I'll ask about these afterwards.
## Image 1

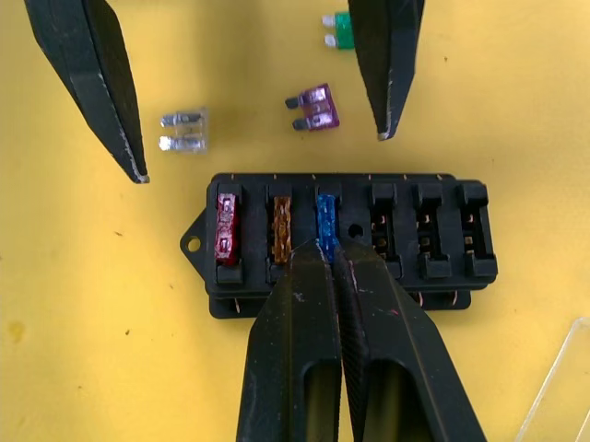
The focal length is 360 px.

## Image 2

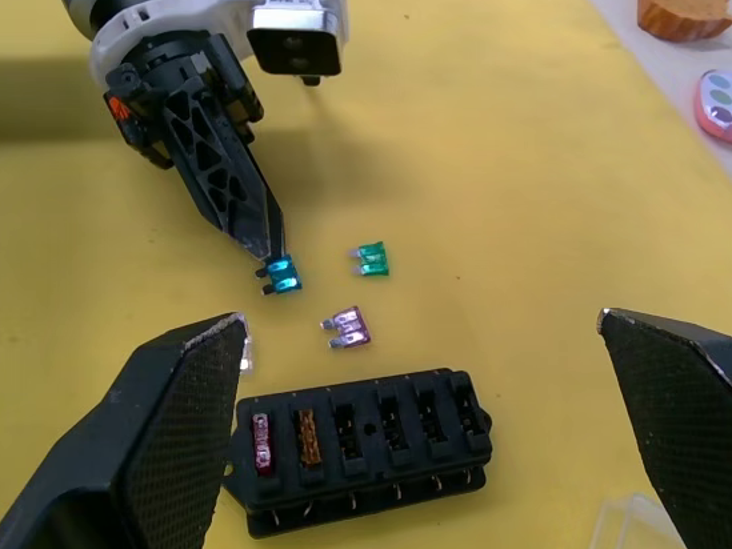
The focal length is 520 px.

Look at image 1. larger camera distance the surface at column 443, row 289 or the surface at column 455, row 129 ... The surface at column 455, row 129
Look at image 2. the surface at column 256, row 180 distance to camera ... 23.0 centimeters
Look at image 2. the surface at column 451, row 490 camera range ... 19.6 centimeters
